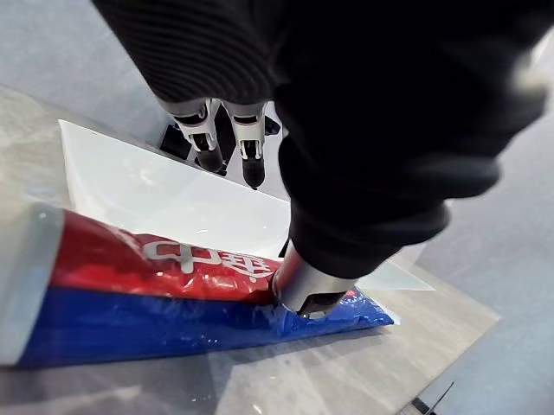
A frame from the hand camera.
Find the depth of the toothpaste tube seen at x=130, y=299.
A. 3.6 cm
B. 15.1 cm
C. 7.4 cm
C
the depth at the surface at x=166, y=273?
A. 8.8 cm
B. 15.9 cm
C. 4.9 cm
A
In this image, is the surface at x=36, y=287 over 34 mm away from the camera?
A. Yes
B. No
A
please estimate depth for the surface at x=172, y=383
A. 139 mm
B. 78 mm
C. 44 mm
B
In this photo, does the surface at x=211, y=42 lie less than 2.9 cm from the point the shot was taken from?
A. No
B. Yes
A
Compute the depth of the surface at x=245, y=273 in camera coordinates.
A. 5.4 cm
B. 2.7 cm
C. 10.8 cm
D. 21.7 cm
C
